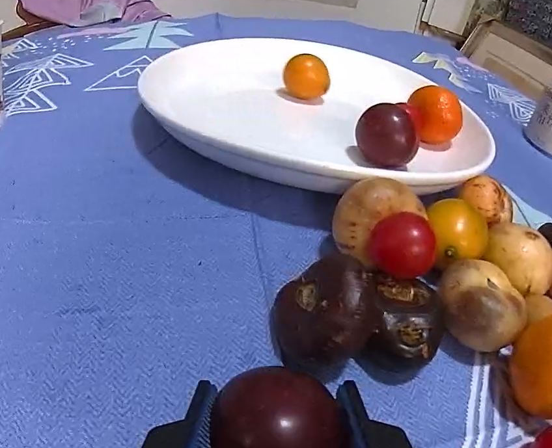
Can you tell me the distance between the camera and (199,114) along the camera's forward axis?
10.79 inches

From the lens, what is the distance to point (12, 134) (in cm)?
25.2

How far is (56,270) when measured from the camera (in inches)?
6.28

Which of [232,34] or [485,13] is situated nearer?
[232,34]

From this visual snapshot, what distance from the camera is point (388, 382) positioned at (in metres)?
0.143

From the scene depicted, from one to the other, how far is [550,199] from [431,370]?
25.3 cm

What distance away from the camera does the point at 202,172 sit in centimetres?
23.0

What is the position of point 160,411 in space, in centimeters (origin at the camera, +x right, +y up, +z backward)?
(-3.9, -6.2, -12.0)

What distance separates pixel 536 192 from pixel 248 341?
29.6 cm

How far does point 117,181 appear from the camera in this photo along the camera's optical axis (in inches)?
8.48

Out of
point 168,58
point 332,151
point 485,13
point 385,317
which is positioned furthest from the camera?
point 485,13

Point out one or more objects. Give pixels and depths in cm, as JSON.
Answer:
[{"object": "blue cloth", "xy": [34, 283], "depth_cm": 15.2}]

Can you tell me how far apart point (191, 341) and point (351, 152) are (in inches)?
6.62

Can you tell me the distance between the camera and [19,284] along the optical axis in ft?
0.492

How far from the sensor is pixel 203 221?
0.647 feet

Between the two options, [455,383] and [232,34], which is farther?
[232,34]

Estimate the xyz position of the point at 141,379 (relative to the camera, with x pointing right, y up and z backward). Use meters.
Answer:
(-0.048, -0.054, -0.128)
